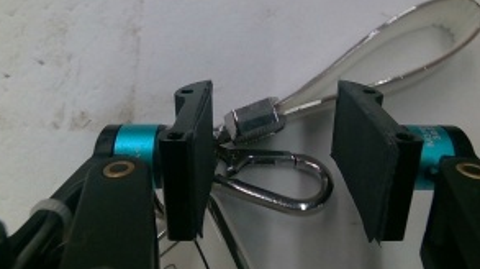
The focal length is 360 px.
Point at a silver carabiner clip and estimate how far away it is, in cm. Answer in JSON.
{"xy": [274, 184], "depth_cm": 11.8}
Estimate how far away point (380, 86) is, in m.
0.125
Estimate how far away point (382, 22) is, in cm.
13.4
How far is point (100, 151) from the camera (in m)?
0.081
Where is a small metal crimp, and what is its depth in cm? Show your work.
Location: (253, 120)
Edges: (227, 129), (277, 113)
Size in the image = sqrt((277 - 227)^2 + (129 - 113)^2) = 52 px
Physical size: about 1.8 cm
Distance = focal length * physical size / size in the image = 360 * 1.8 / 52 = 12.5 cm
